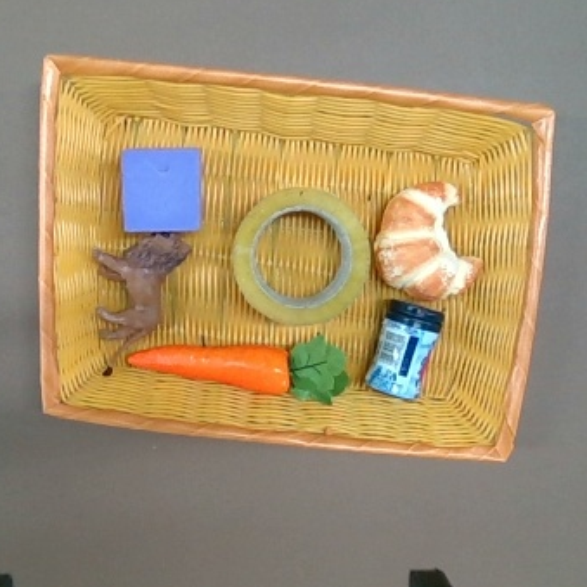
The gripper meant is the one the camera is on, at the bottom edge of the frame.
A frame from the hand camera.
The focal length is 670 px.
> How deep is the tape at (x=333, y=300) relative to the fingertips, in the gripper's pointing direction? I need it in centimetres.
39.1
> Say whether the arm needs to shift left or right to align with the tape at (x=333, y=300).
right
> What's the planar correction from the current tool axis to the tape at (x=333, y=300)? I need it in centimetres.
right: 7.5 and up: 4.6
